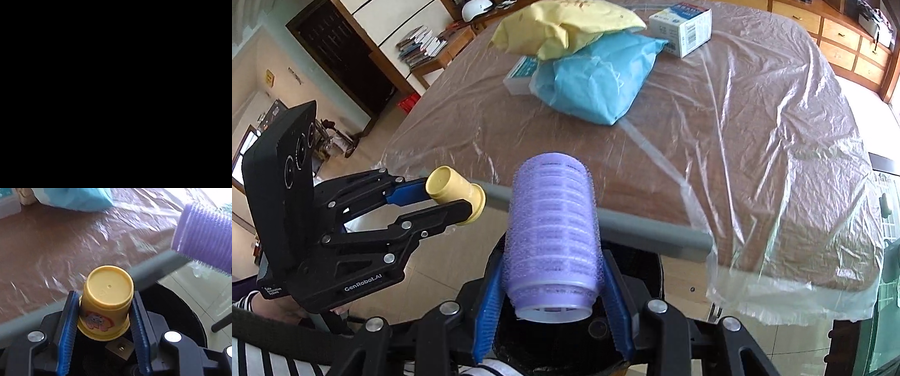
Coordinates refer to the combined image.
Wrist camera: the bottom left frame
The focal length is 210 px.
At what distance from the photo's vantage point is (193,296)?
1.136 metres

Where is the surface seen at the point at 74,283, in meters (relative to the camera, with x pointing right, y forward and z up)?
(-0.035, 0.176, -0.001)

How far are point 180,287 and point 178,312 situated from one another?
879 mm

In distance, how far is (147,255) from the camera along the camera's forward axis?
0.657 feet

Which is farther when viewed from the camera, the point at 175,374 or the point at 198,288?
the point at 198,288

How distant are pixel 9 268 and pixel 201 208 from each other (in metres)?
0.169

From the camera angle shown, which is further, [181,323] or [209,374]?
[181,323]

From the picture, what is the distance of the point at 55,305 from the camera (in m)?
0.144

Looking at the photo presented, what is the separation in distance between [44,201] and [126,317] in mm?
136

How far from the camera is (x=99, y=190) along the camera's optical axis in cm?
20.1

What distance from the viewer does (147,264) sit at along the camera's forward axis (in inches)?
6.84

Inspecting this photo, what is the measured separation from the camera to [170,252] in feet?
0.605

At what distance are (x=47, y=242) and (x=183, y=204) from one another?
0.180 m

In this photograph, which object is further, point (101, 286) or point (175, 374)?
point (101, 286)

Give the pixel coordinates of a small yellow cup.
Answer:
[107,302]

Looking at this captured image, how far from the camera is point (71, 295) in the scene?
0.111 metres

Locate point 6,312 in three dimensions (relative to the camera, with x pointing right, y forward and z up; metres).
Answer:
(-0.089, 0.153, -0.028)

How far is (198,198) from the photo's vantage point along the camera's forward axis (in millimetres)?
267
